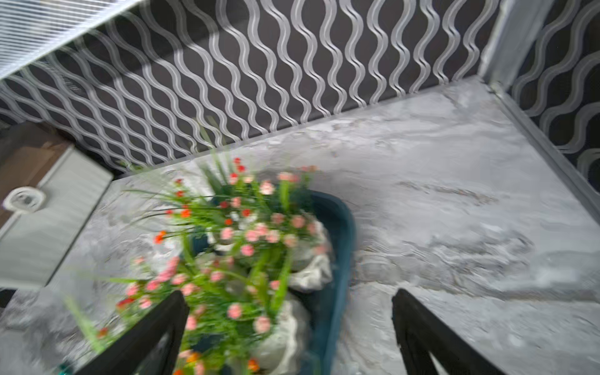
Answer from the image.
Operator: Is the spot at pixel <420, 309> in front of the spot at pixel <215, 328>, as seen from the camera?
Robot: Yes
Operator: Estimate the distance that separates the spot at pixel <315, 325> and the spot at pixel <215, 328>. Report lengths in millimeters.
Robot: Roughly 143 millimetres
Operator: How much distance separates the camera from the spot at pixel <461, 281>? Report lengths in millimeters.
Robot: Roughly 252 millimetres
